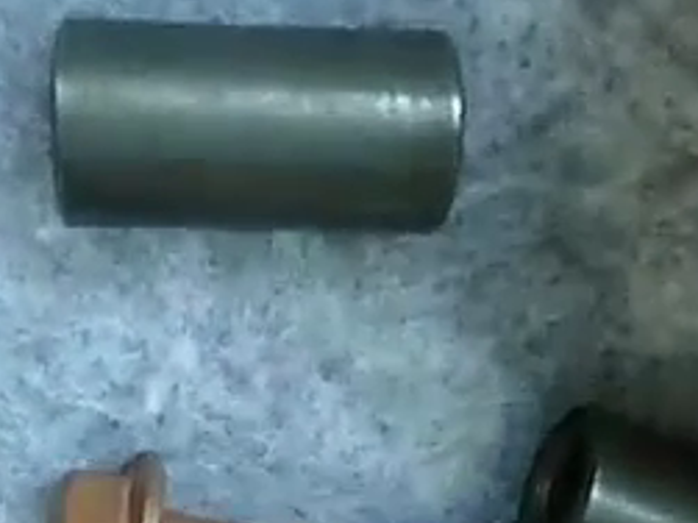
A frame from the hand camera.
Estimate the free sleeve near x=251, y=129's real width, not how big it looks in the image. Measure in inches.
=> 0.7
Whats the length of the free sleeve near x=251, y=129
Measure in inches.
=> 1.3
